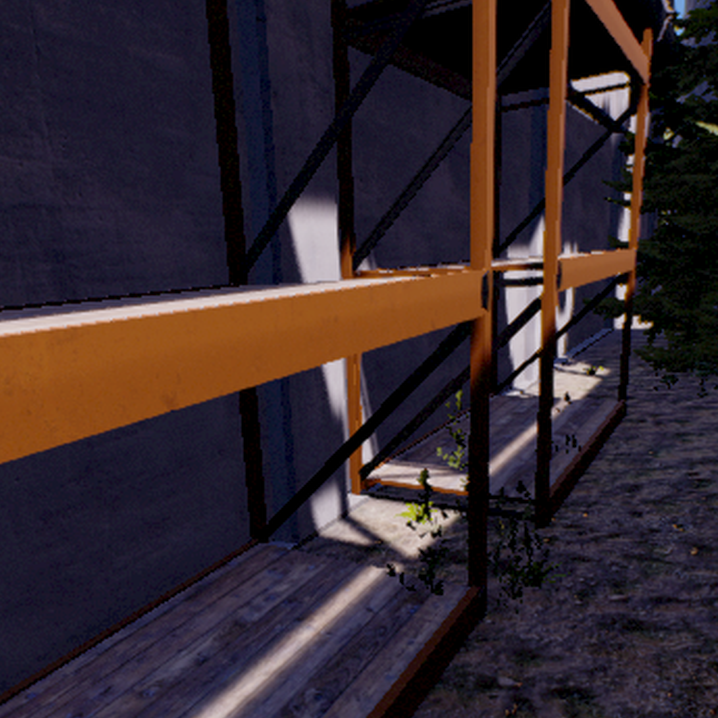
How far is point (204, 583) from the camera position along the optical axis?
447 cm

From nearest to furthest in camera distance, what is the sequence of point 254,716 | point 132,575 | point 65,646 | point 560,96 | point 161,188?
point 254,716 → point 65,646 → point 132,575 → point 161,188 → point 560,96

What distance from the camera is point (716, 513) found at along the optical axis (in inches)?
244

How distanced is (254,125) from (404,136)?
2.91m

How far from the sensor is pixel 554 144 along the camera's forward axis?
5.49 meters

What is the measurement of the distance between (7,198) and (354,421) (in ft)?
13.0

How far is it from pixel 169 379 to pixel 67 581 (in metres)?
2.59

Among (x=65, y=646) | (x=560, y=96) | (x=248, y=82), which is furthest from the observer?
(x=560, y=96)

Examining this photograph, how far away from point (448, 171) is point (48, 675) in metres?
7.36

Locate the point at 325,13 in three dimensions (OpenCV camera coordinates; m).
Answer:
(-0.32, -2.71, 5.75)

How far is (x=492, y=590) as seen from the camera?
15.7 feet

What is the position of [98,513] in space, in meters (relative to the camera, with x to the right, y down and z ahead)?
(-1.62, 0.95, 3.87)

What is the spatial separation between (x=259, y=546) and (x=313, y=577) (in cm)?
73

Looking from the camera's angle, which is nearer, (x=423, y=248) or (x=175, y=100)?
(x=175, y=100)

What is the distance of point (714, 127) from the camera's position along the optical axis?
12173mm

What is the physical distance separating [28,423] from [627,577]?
472 centimetres

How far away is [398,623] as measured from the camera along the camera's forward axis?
155 inches

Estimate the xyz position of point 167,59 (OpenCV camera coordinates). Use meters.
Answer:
(-1.26, -1.89, 4.43)

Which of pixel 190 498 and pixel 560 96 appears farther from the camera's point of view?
pixel 560 96

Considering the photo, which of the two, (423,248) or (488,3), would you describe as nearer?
(488,3)

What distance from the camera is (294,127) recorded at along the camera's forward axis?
5378mm

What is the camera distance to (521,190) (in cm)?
1177

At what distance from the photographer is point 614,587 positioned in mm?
4821
